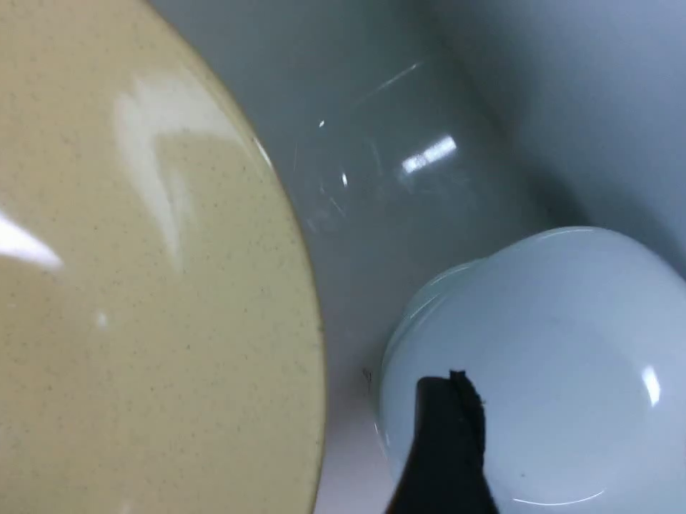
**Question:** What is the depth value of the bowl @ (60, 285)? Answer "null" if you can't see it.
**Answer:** 21.0 centimeters.

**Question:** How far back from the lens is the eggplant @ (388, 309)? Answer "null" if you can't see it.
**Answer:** null

